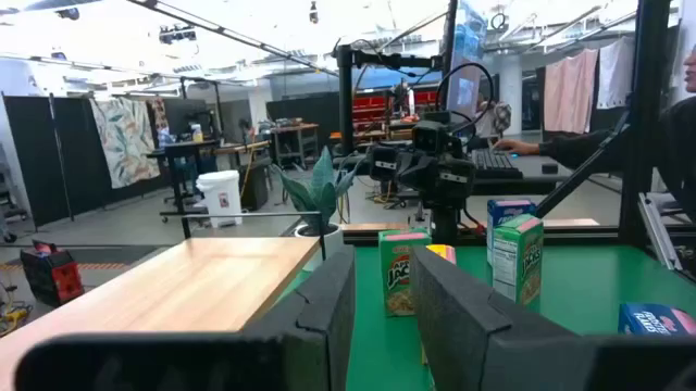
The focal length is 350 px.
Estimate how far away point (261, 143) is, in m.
5.22
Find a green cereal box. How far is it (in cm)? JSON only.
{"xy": [397, 240], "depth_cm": 49.6}
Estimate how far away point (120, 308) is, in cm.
31.5
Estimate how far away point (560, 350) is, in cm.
4.1
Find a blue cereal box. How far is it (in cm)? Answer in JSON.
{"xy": [504, 210], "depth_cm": 61.8}
